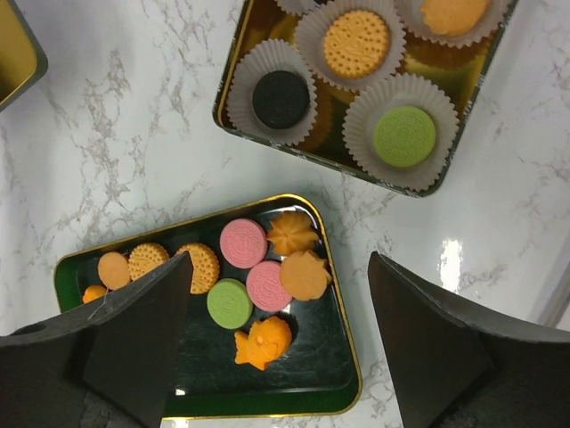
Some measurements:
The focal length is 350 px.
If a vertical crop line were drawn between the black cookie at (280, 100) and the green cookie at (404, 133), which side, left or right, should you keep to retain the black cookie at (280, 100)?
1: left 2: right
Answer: 1: left
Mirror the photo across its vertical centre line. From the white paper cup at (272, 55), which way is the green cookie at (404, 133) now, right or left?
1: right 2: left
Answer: 2: left
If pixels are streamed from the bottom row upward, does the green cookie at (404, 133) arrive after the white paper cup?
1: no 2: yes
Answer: 1: no
